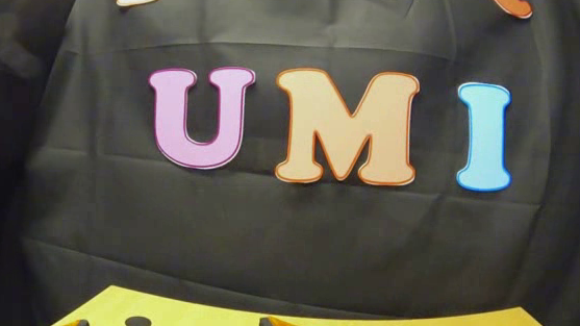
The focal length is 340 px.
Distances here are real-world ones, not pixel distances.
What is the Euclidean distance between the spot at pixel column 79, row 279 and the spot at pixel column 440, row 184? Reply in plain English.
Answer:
The distance is about 103.0cm.
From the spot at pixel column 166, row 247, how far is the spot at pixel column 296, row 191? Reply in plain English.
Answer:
Roughly 37.9cm.
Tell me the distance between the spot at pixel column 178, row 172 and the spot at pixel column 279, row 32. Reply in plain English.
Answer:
They're about 48.1cm apart.
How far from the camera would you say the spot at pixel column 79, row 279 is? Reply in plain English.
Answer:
The depth is 78.5cm.
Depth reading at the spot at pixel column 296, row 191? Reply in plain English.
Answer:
Approximately 75.9cm.
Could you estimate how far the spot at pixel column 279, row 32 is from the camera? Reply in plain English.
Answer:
That's 77.6cm.
